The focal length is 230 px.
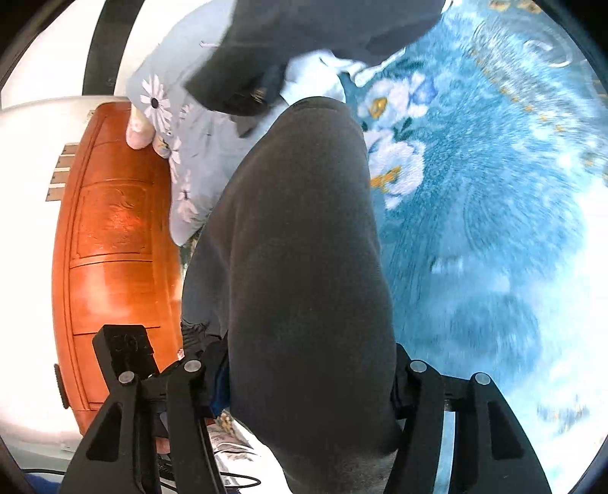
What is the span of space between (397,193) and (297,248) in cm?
16.2

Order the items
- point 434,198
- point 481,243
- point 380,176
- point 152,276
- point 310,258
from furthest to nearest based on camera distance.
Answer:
point 152,276
point 380,176
point 434,198
point 481,243
point 310,258

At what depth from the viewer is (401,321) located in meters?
0.206

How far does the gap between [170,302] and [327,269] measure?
2.917ft

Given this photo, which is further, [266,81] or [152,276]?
[152,276]

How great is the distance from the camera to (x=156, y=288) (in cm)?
76.7

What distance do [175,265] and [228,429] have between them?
2.085 ft

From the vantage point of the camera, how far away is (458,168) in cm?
15.7

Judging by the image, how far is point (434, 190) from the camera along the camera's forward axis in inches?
6.97

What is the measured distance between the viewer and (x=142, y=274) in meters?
0.745

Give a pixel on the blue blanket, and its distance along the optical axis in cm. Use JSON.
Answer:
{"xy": [475, 228], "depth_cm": 15.2}

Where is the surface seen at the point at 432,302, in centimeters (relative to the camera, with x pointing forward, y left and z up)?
(18.2, -11.5, -3.7)

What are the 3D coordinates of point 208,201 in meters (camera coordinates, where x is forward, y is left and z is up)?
(0.487, 0.215, 0.135)

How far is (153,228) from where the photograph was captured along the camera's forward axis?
80.6 centimetres

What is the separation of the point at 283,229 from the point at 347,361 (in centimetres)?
5.7

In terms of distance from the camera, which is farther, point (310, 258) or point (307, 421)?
point (310, 258)

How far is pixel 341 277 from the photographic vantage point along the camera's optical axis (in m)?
0.083

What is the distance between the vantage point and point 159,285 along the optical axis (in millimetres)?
776
